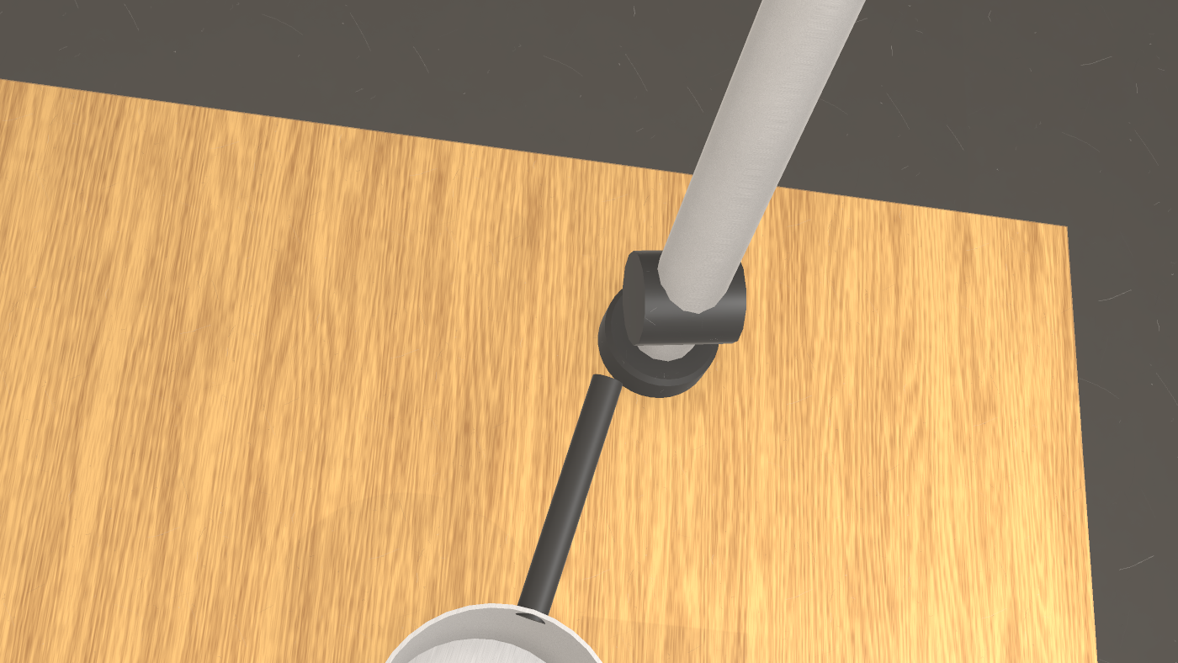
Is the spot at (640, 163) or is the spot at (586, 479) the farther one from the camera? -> the spot at (640, 163)
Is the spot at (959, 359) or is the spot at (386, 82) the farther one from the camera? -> the spot at (386, 82)
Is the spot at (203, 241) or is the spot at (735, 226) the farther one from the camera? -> the spot at (203, 241)
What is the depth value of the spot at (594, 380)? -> 1.11 m
